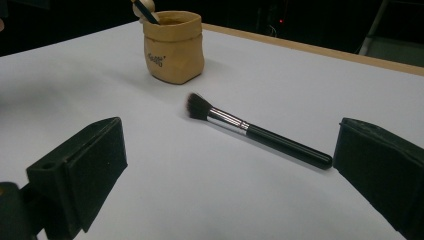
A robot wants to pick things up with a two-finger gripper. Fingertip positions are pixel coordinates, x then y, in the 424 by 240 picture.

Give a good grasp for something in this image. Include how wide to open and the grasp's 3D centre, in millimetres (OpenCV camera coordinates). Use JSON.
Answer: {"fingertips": [[219, 147], [269, 123]], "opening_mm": 61, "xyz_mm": [33, 14, 207]}

